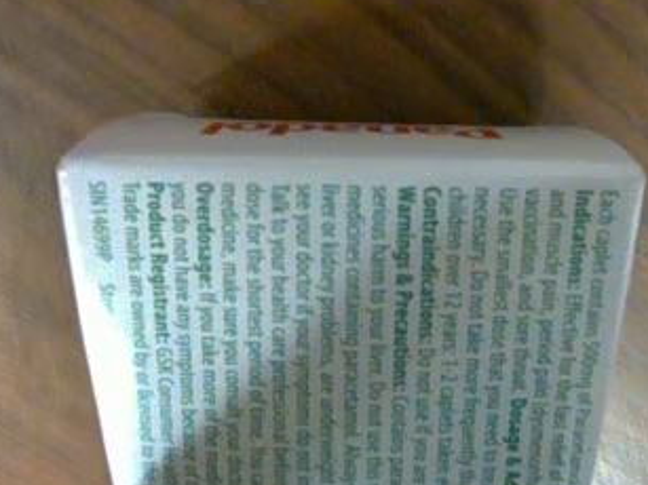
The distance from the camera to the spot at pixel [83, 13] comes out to 85mm.
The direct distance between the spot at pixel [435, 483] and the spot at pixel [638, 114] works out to 53mm.
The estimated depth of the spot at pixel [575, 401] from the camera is 62mm.
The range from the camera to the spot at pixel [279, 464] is 65mm.
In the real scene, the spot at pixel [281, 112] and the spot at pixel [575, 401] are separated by 49mm, point to point.
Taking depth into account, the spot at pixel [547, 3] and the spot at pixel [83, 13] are 56mm apart.
